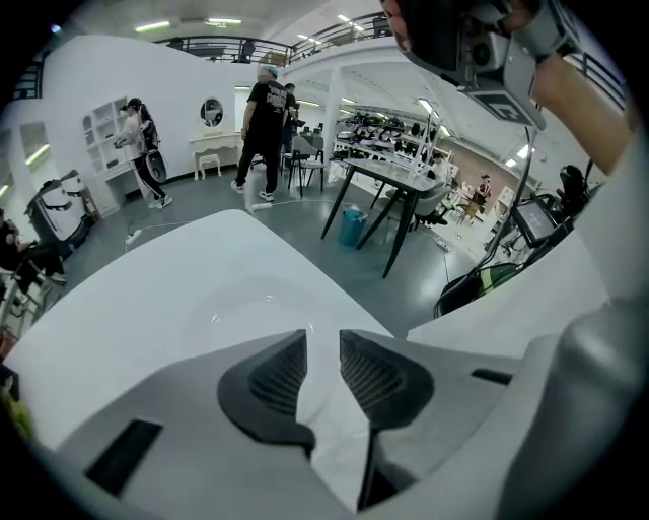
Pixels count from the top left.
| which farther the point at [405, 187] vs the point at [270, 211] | The point at [270, 211]. |
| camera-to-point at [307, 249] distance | 4.7 feet. |
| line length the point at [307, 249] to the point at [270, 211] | 2.7 feet. |
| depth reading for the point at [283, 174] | 9.7 feet. |
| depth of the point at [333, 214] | 4.3 feet. |
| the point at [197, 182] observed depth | 7.4 feet. |
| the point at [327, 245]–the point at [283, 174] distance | 7.7 feet. |
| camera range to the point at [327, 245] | 4.9 feet. |
